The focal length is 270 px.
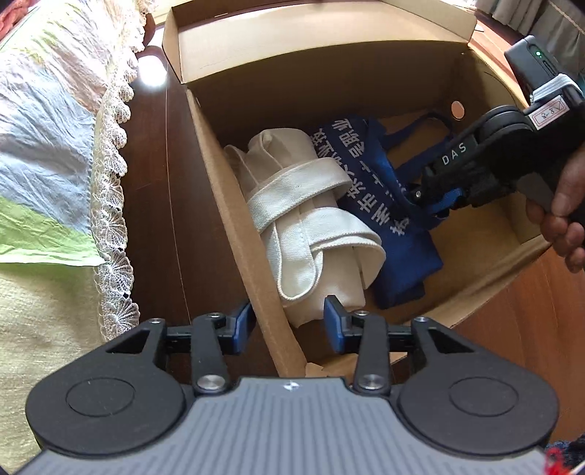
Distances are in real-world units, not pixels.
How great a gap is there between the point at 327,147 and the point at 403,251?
0.122m

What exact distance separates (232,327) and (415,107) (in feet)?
1.064

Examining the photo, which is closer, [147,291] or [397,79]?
[397,79]

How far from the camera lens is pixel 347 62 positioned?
0.671 feet

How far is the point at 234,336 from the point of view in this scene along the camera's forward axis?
0.096 m

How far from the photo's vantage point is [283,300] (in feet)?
0.545

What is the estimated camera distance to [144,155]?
52.5 centimetres

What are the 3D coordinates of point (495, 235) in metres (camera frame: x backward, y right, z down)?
(-0.257, 0.238, -0.006)

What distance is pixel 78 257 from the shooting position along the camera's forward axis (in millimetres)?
176

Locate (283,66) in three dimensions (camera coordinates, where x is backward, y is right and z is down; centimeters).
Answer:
(-19.0, -0.9, -14.3)

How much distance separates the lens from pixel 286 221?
192 mm

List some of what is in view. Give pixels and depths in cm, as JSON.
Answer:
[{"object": "blue bag", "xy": [387, 204], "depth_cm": 22.7}, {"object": "rolled cream canvas bag", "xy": [311, 219], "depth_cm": 19.1}]

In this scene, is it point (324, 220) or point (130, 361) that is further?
point (324, 220)

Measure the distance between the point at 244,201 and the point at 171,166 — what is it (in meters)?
0.414

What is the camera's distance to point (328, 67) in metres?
0.205

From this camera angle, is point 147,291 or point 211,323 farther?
point 147,291

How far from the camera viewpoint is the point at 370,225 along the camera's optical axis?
0.226 m

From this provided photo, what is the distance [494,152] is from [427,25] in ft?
0.824
